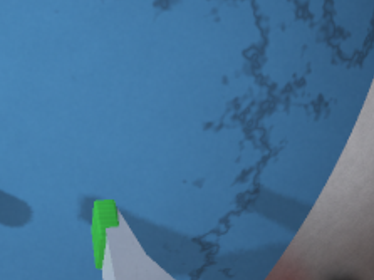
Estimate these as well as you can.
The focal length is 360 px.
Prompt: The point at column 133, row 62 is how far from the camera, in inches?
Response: 7.6 in.

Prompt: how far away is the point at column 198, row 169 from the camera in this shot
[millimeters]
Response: 247 mm.

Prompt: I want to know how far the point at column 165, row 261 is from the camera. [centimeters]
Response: 28.6 cm.

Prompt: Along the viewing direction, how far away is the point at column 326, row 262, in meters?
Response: 1.927 m.

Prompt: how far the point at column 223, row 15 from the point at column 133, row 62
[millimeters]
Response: 59 mm.

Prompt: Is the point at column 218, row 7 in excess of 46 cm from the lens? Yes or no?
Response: No.

